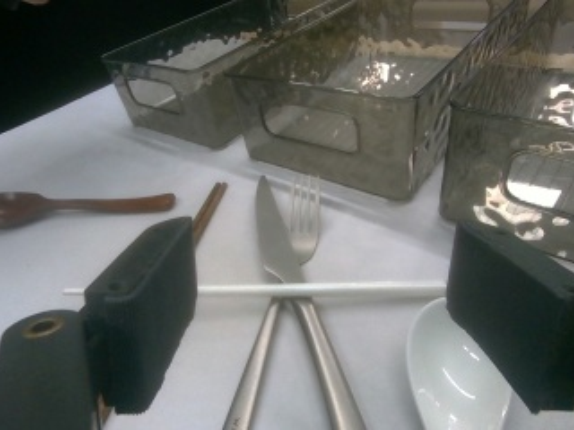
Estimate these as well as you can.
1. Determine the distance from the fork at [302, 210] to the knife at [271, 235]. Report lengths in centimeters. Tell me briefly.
Best guess: 3.8 centimetres.
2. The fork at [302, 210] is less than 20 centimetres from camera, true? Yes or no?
no
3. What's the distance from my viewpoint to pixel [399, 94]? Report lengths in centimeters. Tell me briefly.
39.0 centimetres or so.
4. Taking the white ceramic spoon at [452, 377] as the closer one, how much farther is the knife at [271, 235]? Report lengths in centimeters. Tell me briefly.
by 9.1 centimetres
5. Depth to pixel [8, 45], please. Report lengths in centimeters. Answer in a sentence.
I'd say 51.0 centimetres.
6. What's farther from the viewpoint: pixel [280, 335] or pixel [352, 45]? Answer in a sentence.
Pixel [352, 45] is more distant.
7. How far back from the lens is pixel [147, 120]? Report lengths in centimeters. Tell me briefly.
About 41.0 centimetres from the camera.
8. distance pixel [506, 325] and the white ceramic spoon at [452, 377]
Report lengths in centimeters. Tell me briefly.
Around 9.3 centimetres.
